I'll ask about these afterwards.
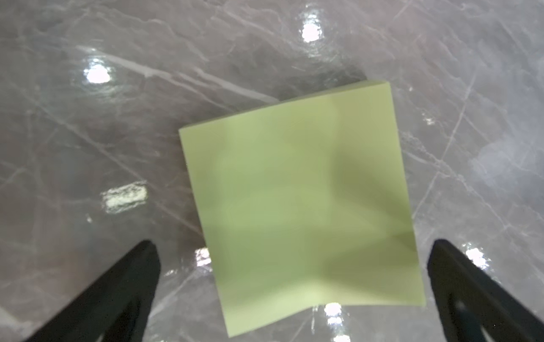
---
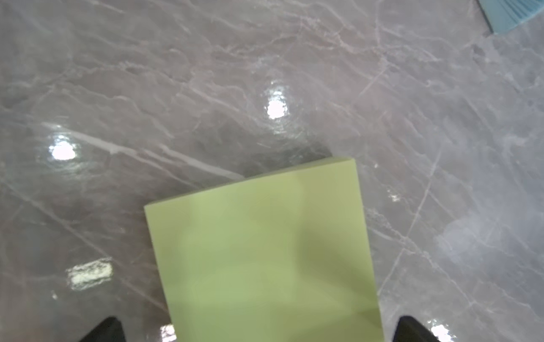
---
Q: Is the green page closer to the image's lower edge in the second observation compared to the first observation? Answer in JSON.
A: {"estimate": "yes"}
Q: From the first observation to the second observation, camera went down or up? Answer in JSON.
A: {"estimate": "up"}
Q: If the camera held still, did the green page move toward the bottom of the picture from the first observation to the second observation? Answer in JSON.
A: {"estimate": "yes"}
